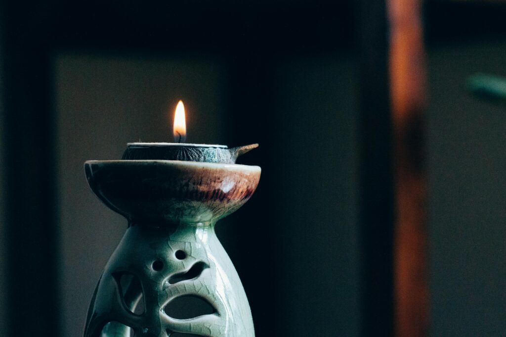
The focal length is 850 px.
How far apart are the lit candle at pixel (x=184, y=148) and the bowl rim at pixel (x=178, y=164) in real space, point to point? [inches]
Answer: The distance is about 0.6 inches.
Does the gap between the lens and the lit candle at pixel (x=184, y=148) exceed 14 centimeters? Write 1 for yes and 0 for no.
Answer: 1
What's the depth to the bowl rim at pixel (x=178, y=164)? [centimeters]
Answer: The depth is 32.2 centimeters.
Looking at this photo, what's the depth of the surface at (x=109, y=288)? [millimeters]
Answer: Roughly 339 millimeters from the viewpoint.
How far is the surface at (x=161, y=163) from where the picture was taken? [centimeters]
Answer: It's 32.1 centimeters away.
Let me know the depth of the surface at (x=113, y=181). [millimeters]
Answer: About 329 millimeters.
